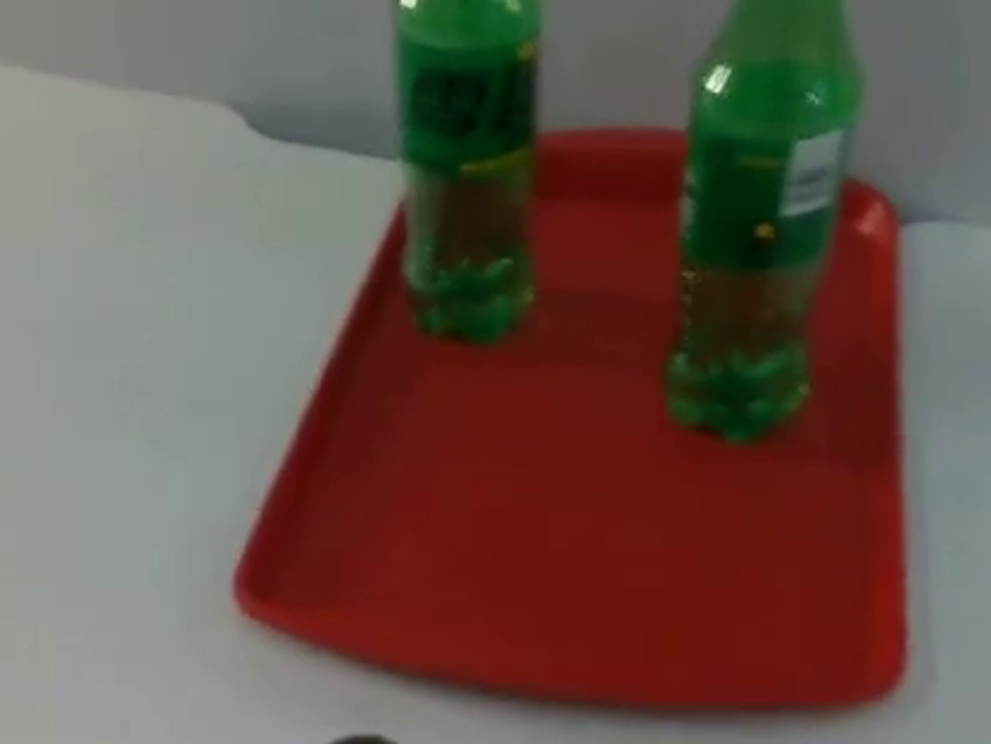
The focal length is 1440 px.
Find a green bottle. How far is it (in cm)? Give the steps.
Location: (783, 82)
Opposite edges: (690, 136), (845, 163)
Apparent size = sqrt((845 - 690)^2 + (163 - 136)^2) = 157 px
True size ≈ 6.0 cm
Depth = focal length * true size / apparent size = 1440 * 6.0 / 157 = 55.0 cm
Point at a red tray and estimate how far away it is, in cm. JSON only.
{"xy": [490, 516], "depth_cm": 60.8}
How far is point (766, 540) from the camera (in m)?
0.59
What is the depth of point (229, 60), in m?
0.87
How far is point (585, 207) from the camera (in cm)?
78.9
